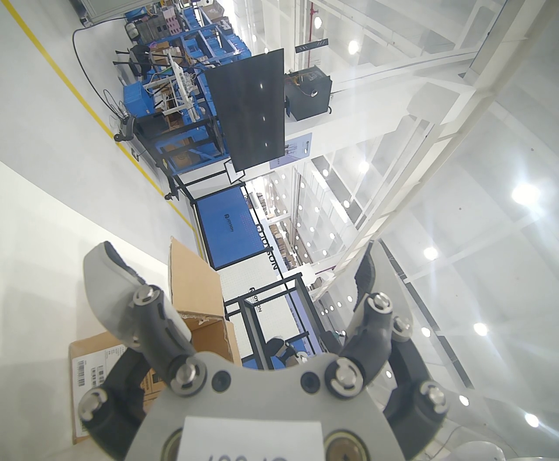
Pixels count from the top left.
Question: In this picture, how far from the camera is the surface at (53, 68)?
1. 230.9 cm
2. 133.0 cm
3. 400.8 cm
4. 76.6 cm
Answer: 2

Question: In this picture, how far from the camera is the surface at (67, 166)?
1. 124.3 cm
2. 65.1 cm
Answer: 1

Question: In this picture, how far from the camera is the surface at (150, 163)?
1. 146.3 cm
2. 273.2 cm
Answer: 2

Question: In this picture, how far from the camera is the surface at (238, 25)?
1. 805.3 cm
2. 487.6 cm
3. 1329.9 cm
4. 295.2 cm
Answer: 2

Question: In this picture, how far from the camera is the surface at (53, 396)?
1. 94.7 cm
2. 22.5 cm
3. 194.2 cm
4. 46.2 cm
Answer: 2

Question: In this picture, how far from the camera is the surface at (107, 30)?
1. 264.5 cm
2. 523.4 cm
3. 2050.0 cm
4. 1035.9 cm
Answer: 1

